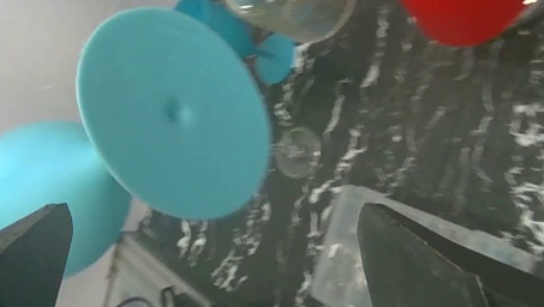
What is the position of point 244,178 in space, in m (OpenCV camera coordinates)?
(-0.010, 0.008, 0.175)

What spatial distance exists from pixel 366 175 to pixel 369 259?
486 millimetres

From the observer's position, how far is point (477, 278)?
91 mm

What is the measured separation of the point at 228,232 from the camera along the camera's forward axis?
30.57 inches

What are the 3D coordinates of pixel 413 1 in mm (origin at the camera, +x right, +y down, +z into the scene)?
(89, -97, 339)

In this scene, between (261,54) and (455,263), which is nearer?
(455,263)

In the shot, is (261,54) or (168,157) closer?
(168,157)

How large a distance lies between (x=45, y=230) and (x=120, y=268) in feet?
2.992

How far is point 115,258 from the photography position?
995 millimetres

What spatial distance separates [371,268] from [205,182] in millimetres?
57

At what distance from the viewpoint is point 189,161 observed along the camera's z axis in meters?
0.163

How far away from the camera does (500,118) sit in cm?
52.6

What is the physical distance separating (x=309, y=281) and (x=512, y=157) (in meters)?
0.281

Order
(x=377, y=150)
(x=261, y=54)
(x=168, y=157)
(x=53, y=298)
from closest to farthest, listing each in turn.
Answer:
(x=53, y=298)
(x=168, y=157)
(x=377, y=150)
(x=261, y=54)

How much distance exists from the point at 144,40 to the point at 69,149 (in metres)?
0.074

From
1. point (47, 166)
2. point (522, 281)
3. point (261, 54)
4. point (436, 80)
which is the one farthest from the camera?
point (261, 54)

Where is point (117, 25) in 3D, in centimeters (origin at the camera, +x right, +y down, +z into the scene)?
(-4.7, -3.9, 15.4)

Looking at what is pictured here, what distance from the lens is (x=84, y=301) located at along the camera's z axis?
0.970m

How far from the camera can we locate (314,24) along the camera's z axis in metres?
0.371

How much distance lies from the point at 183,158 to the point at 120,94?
2.8 centimetres

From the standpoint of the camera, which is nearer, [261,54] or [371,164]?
[371,164]

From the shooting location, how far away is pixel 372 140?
2.045 ft

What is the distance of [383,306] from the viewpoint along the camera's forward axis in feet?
0.429
